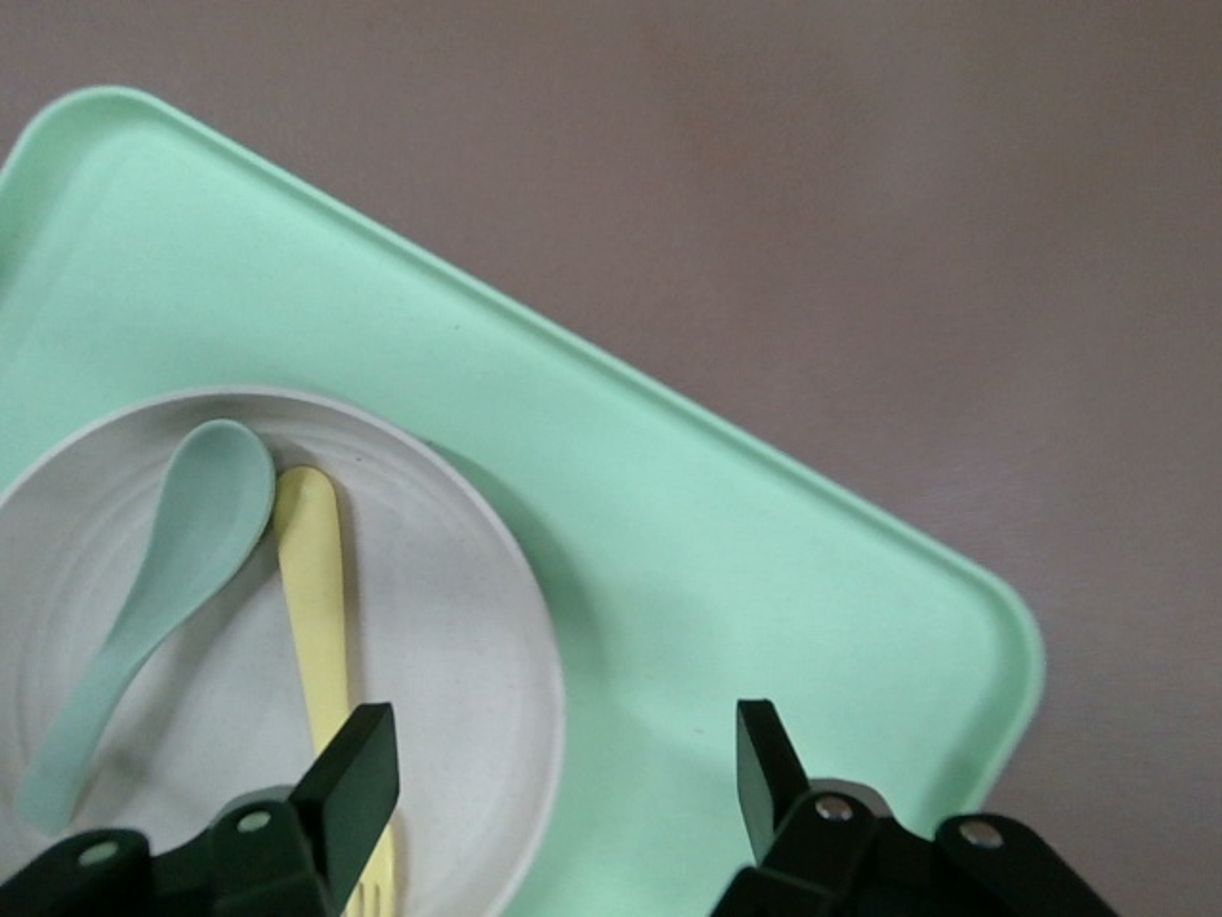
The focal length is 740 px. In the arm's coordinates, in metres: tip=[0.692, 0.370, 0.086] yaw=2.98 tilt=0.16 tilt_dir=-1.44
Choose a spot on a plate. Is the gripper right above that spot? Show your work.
Plate: pixel (451, 640)
Spot straight below the gripper: (592, 648)
Gap right in the picture ≈ -0.047 m
Gap up in the picture ≈ 0.003 m
Picture right, in the arm's axes = (cos(yaw), sin(yaw)) = (cos(2.98), sin(2.98)) = (-0.987, 0.161)
Picture up, in the arm's axes = (-sin(yaw), cos(yaw)) = (-0.161, -0.987)
Move = gap right * picture right + gap up * picture up = -0.047 * (-0.987, 0.161) + 0.003 * (-0.161, -0.987) = (0.046, -0.011) m
Goal = tip + move = (0.692, 0.370) + (0.046, -0.011) = (0.738, 0.359) m
Length of the move = sqrt(0.046^2 + (-0.011)^2) = 0.047 m
Lined up (within 0.02 m)? 0.047 >= 0.02, so no
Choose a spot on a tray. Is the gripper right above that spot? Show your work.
Tray: pixel (711, 574)
Spot straight below the gripper: (592, 648)
Gap right in the picture ≈ 0.040 m
Gap up in the picture ≈ 0.025 m
Picture right, in the arm's axes = (cos(yaw), sin(yaw)) = (cos(2.98), sin(2.98)) = (-0.987, 0.161)
Picture up, in the arm's axes = (-sin(yaw), cos(yaw)) = (-0.161, -0.987)
Move = gap right * picture right + gap up * picture up = 0.040 * (-0.987, 0.161) + 0.025 * (-0.161, -0.987) = (-0.044, -0.018) m
Goal = tip + move = (0.692, 0.370) + (-0.044, -0.018) = (0.648, 0.352) m
Length of the move = sqrt((-0.044)^2 + (-0.018)^2) = 0.048 m
Lined up (within 0.02 m)? 0.048 >= 0.02, so no
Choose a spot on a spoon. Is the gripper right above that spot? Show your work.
Spoon: pixel (218, 486)
Spot straight below the gripper: (592, 648)
Gap right in the picture ≈ -0.117 m
Gap up in the picture ≈ 0.056 m
Picture right, in the arm's axes = (cos(yaw), sin(yaw)) = (cos(2.98), sin(2.98)) = (-0.987, 0.161)
Picture up, in the arm's axes = (-sin(yaw), cos(yaw)) = (-0.161, -0.987)
Move = gap right * picture right + gap up * picture up = -0.117 * (-0.987, 0.161) + 0.056 * (-0.161, -0.987) = (0.106, -0.074) m
Goal = tip + move = (0.692, 0.370) + (0.106, -0.074) = (0.798, 0.296) m
Length of the move = sqrt(0.106^2 + (-0.074)^2) = 0.129 m
Lined up (within 0.02 m)? 0.129 >= 0.02, so no
